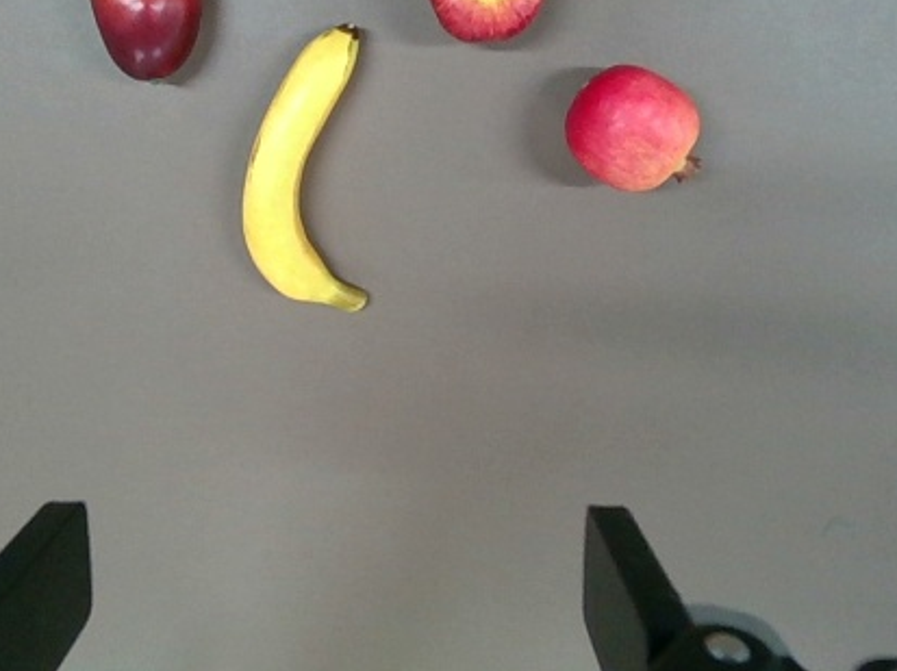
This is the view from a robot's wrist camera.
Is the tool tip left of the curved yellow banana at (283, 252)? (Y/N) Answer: N
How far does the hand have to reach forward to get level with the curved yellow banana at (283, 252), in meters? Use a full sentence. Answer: The remaining forward travel before the fingers are even with the curved yellow banana at (283, 252) is 0.39 metres.
